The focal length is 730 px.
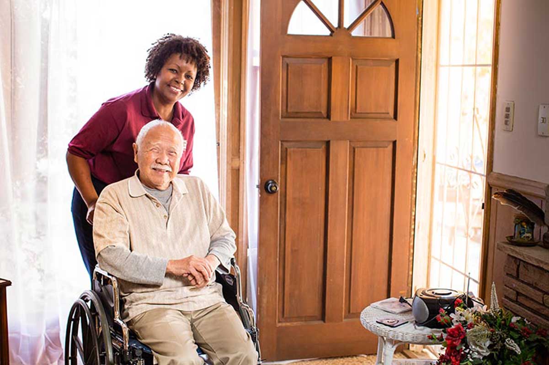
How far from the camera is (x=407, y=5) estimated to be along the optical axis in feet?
11.5

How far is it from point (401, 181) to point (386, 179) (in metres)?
0.07

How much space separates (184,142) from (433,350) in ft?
5.74

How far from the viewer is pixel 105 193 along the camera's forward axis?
2.65 meters

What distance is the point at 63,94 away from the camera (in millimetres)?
3430

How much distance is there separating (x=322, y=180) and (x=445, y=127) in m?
0.72

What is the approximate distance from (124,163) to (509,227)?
1.58 meters

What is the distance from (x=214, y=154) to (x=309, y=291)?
85 cm

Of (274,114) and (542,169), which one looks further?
(274,114)

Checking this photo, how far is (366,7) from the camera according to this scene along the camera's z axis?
349 cm

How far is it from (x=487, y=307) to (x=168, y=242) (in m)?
1.26

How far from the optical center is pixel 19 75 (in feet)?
11.0

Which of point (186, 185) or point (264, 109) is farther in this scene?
point (264, 109)

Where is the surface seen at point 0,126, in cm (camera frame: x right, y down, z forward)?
(-123, -25, 329)

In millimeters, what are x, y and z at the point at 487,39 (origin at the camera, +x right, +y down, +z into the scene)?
(967, -649, 3314)

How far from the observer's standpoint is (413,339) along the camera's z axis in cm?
265

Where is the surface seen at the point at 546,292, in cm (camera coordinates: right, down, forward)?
(88, 36, 237)

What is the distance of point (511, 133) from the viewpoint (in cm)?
294

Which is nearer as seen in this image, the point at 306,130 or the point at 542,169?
the point at 542,169

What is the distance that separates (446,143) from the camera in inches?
146

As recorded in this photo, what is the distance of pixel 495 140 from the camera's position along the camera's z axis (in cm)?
306
